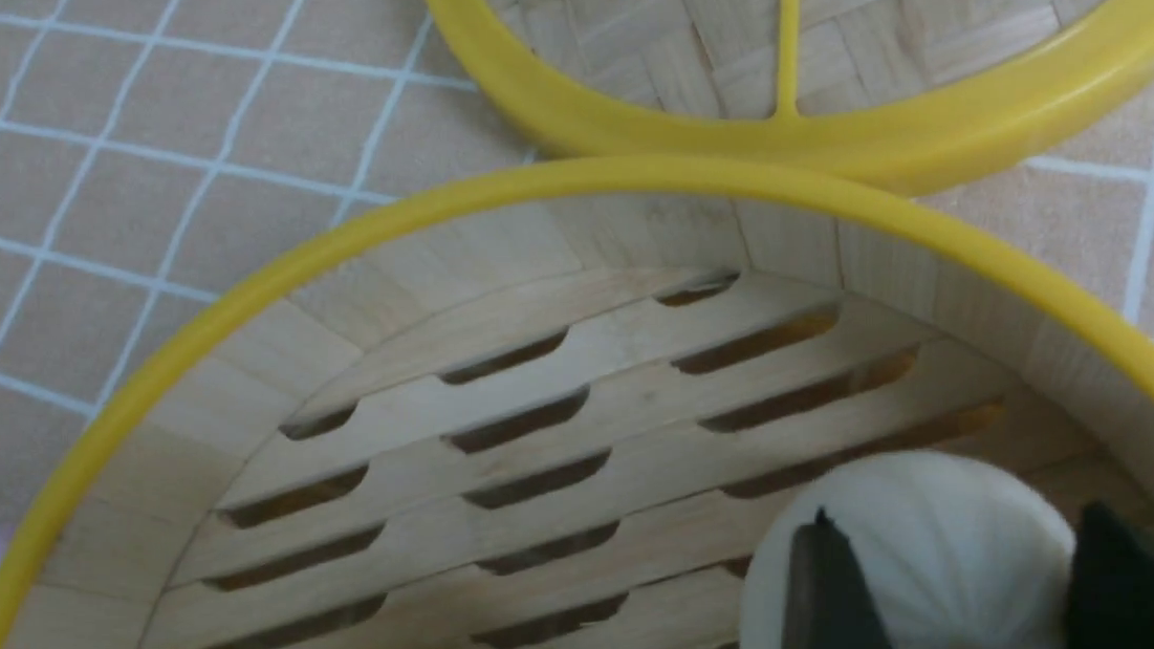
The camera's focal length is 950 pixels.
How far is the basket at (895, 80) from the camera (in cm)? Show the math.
Actual size: about 15.3 cm
Edges: (480, 83), (1146, 83)
Apparent size = 1146 - 480 = 666 px
Depth = focal length * actual size / apparent size = 950 * 15.3 / 666 = 21.8 cm
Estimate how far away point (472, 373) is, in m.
0.207
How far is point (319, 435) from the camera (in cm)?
20.7
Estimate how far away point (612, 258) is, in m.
0.194
